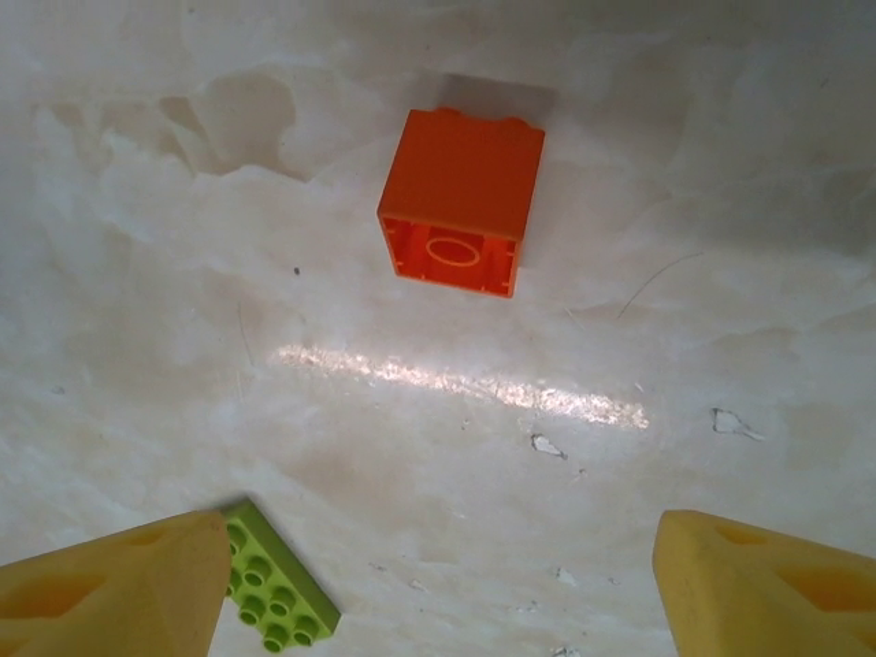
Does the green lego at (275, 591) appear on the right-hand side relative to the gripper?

no

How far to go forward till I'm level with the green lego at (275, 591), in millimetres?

Roughly 73 millimetres.

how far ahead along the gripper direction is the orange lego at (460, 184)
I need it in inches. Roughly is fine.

It's 2 inches.

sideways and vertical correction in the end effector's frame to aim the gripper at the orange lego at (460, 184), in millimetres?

Move the gripper 4 millimetres right and 51 millimetres up.

